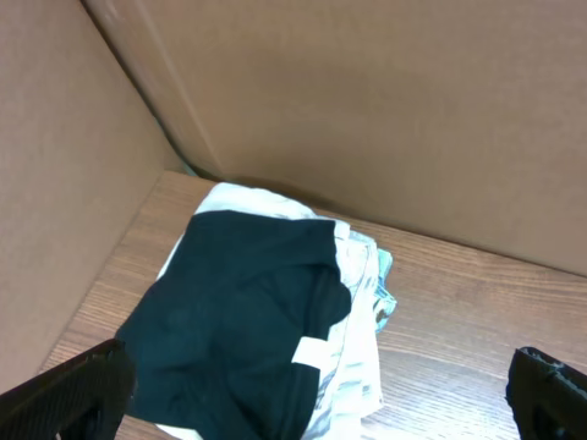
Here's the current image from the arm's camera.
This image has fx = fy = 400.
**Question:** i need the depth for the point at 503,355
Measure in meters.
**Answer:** That's 0.469m.

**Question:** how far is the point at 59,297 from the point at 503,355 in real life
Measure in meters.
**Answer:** Around 0.551m, point to point.

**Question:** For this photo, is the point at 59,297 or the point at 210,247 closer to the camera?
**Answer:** It's the point at 210,247.

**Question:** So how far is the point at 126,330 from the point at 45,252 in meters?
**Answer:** Estimated: 0.138m.

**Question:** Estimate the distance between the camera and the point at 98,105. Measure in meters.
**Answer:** It's about 0.488m away.

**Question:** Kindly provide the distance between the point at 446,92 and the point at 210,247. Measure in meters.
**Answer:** It comes to 0.277m.

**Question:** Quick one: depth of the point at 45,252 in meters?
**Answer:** 0.470m or so.

